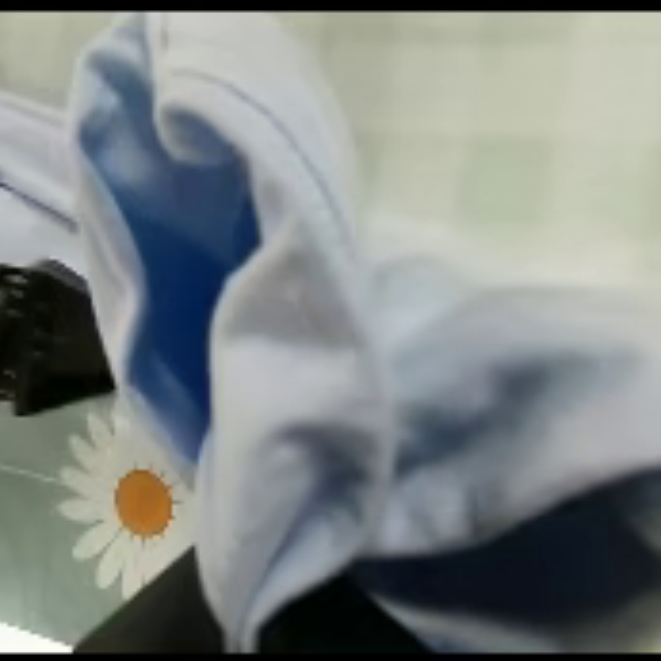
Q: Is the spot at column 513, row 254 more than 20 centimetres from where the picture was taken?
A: yes
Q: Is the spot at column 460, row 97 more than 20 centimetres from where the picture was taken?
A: yes
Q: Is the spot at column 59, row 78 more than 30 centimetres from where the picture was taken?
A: yes
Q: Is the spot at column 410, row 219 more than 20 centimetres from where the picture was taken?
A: yes
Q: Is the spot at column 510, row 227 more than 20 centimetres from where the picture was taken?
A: yes
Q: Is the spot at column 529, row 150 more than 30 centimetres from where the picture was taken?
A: yes
